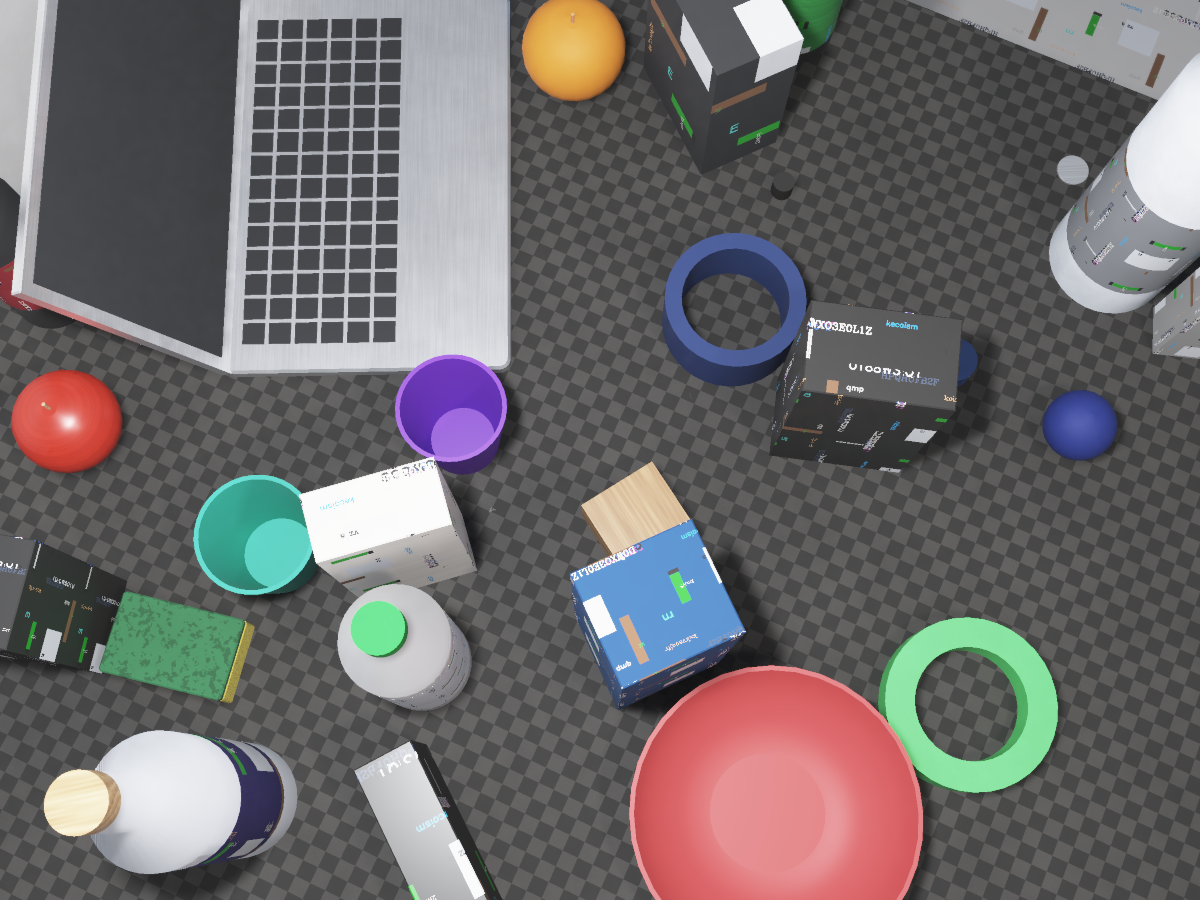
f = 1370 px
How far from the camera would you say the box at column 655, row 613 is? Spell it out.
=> Seventy-six centimetres
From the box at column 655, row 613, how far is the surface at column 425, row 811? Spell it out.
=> Twenty-one centimetres
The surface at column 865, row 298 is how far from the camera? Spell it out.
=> One hundred two centimetres
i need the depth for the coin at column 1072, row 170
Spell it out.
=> One hundred four centimetres
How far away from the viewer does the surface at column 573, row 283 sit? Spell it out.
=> One hundred two centimetres
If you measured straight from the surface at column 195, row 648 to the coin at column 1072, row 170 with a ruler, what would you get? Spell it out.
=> Seventy-three centimetres
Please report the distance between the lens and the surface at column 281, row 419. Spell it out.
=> Ninety-nine centimetres
